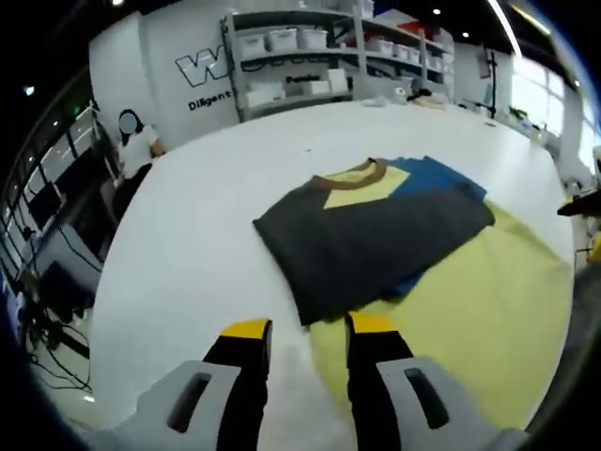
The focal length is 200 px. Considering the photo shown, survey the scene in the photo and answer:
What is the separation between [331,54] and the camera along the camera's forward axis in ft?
6.271

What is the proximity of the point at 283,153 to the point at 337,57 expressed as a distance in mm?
2913

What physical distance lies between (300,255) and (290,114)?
2.666 ft

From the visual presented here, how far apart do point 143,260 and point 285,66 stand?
2.774 metres

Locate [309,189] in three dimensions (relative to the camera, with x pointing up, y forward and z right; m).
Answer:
(0.052, 0.289, 0.006)

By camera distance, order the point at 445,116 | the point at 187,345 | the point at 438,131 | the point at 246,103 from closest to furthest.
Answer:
the point at 187,345, the point at 438,131, the point at 445,116, the point at 246,103

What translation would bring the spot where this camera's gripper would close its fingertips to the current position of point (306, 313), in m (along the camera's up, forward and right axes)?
(-0.019, 0.023, 0.004)

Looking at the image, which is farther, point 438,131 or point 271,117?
point 271,117

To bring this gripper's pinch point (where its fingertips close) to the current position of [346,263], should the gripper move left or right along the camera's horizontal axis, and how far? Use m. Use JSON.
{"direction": "right", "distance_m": 0.041}

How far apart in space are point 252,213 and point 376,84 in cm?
129.3

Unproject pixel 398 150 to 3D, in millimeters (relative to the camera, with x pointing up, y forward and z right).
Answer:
(162, 380, 204)

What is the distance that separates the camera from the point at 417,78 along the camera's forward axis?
237.1cm

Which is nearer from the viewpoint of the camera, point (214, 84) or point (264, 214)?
point (264, 214)

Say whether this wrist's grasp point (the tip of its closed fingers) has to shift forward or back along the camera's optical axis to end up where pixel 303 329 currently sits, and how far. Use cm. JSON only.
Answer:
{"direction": "forward", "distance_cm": 2.3}

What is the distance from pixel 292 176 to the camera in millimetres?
335

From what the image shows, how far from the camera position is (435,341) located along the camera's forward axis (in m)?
0.115

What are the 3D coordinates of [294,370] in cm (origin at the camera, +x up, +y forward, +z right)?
(-11.0, 12.2, -0.8)

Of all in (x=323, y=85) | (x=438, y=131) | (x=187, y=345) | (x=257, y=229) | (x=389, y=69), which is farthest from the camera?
(x=389, y=69)

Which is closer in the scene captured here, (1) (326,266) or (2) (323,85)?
(1) (326,266)

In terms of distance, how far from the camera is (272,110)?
7.165 ft

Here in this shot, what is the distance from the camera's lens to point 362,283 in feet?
0.534

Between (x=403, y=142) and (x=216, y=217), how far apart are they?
1.457 feet

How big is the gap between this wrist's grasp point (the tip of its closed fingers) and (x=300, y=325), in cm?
4.2

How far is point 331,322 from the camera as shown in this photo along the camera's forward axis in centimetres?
14.7

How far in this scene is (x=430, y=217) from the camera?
21.2 centimetres

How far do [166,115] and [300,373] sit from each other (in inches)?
103.24

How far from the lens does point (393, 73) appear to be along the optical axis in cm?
261.7
